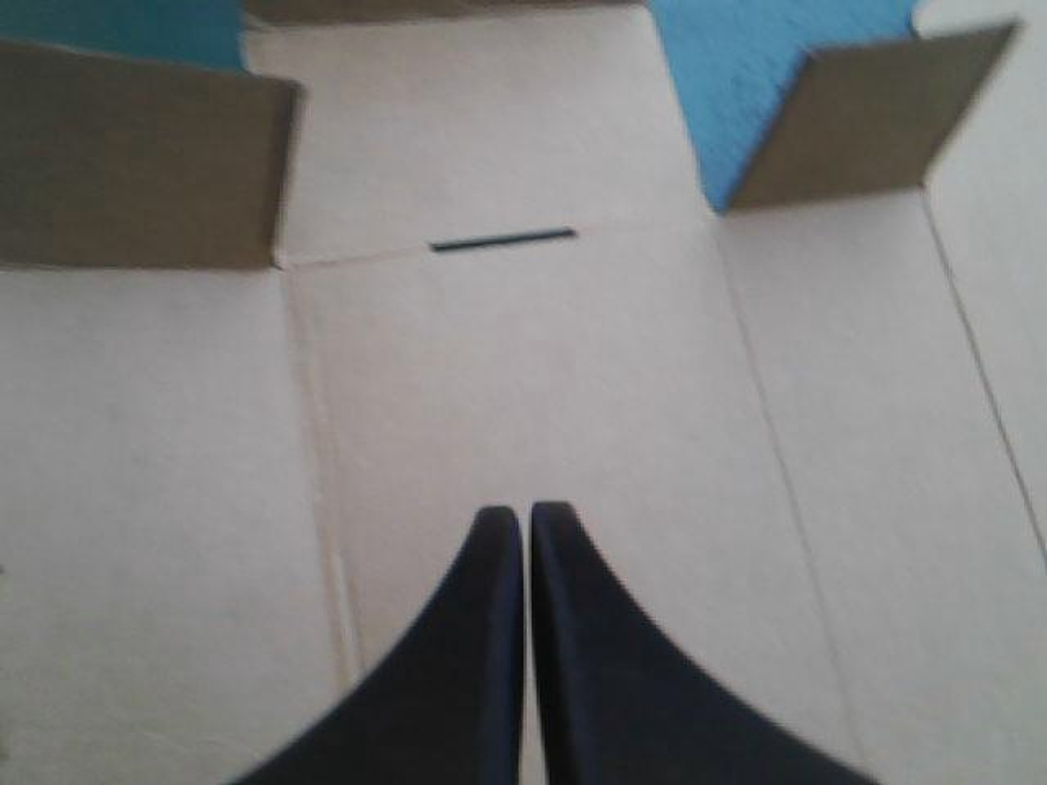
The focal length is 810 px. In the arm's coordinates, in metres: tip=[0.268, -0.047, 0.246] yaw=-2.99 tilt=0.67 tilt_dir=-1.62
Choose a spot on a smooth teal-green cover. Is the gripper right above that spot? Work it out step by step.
Smooth teal-green cover: pixel (175, 31)
Where the gripper would land: (449, 585)
Error right in the picture ≈ -0.108 m
Error up in the picture ≈ 0.218 m
Picture right, in the arm's axes = (cos(yaw), sin(yaw)) = (cos(-2.99), sin(-2.99)) = (-0.989, -0.151)
Picture up, in the arm's axes = (-sin(yaw), cos(yaw)) = (0.151, -0.989)
Move = error right * picture right + error up * picture up = -0.108 * (-0.989, -0.151) + 0.218 * (0.151, -0.989) = (0.140, -0.199) m
Goal = tip + move = (0.268, -0.047) + (0.140, -0.199) = (0.408, -0.246) m
Length of the move = sqrt(0.140^2 + (-0.199)^2) = 0.243 m
Lined up (within 0.02 m)? 0.243 >= 0.02, so no
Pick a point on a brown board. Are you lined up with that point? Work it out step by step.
Brown board: pixel (187, 180)
Where the gripper would land: (449, 585)
Error right in the picture ≈ -0.093 m
Error up in the picture ≈ 0.141 m
Picture right, in the arm's axes = (cos(yaw), sin(yaw)) = (cos(-2.99), sin(-2.99)) = (-0.989, -0.151)
Picture up, in the arm's axes = (-sin(yaw), cos(yaw)) = (0.151, -0.989)
Move = error right * picture right + error up * picture up = -0.093 * (-0.989, -0.151) + 0.141 * (0.151, -0.989) = (0.113, -0.125) m
Goal = tip + move = (0.268, -0.047) + (0.113, -0.125) = (0.381, -0.172) m
Length of the move = sqrt(0.113^2 + (-0.125)^2) = 0.169 m
Lined up (within 0.02 m)? 0.169 >= 0.02, so no
